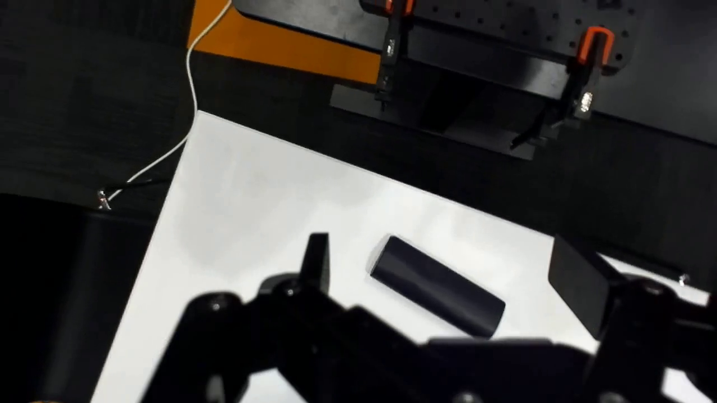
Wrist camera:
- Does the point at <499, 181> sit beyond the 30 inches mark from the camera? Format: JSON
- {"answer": true}
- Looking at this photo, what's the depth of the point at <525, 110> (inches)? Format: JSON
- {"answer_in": 47.7}
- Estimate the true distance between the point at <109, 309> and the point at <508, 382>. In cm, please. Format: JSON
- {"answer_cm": 91.7}
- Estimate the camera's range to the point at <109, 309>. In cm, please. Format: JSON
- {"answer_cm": 81.4}
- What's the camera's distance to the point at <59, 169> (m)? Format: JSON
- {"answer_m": 1.242}
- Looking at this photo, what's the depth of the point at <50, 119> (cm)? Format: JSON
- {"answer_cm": 124.8}
